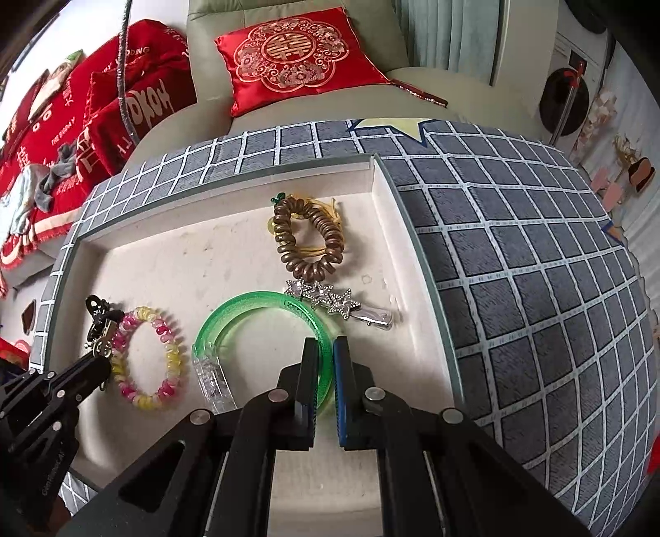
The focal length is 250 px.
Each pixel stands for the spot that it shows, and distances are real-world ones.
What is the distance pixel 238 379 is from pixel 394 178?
0.185 meters

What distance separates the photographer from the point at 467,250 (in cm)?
15.4

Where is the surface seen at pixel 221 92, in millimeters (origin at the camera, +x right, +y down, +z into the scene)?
(-335, -624, 613)

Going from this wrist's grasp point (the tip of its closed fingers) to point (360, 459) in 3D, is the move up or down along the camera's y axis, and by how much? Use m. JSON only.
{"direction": "down", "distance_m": 0.052}

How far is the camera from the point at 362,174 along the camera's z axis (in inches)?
6.50

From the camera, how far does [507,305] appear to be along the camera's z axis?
0.434 feet

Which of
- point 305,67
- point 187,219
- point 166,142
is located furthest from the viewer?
point 305,67

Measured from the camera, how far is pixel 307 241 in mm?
164

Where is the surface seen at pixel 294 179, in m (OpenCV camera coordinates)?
(-0.020, -0.071, 0.164)

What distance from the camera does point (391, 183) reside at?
0.455 ft

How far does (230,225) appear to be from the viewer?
0.583ft

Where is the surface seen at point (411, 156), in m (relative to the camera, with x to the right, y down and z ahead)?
(0.081, -0.116, 0.204)

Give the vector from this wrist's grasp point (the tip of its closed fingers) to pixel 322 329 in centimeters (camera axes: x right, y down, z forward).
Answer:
(-0.1, -1.2, 0.1)

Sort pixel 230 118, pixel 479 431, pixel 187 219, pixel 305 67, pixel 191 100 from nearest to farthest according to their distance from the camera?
pixel 479 431 < pixel 187 219 < pixel 305 67 < pixel 230 118 < pixel 191 100

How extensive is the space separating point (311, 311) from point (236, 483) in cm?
9.8

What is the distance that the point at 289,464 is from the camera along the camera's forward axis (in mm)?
104

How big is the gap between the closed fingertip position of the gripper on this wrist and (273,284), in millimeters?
52

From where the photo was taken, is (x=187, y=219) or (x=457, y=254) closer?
(x=457, y=254)

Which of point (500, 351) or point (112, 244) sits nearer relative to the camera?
point (500, 351)

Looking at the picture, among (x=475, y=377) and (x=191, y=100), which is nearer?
(x=475, y=377)

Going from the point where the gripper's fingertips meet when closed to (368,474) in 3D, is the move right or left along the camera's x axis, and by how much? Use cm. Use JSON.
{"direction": "right", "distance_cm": 2.2}

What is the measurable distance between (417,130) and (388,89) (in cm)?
37.0

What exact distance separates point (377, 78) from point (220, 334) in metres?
0.689

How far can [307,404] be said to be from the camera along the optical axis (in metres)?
0.074

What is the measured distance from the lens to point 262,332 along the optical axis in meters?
0.138

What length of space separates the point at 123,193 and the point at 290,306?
299mm

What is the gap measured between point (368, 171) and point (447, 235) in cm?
7.1
